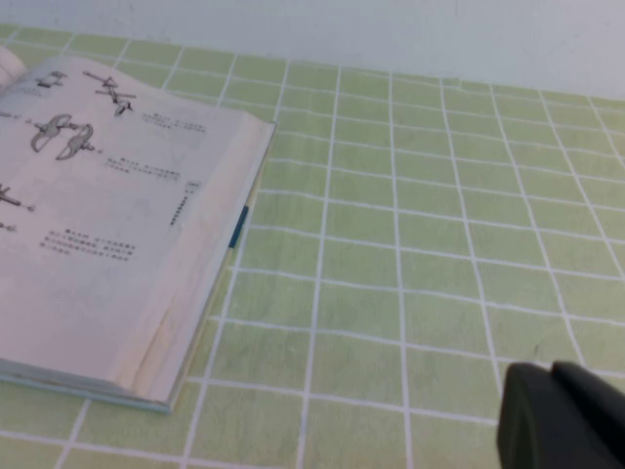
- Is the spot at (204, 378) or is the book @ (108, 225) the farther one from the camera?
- The book @ (108, 225).
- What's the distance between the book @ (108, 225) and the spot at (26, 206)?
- 4 cm.
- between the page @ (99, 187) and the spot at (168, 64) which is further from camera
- The spot at (168, 64).
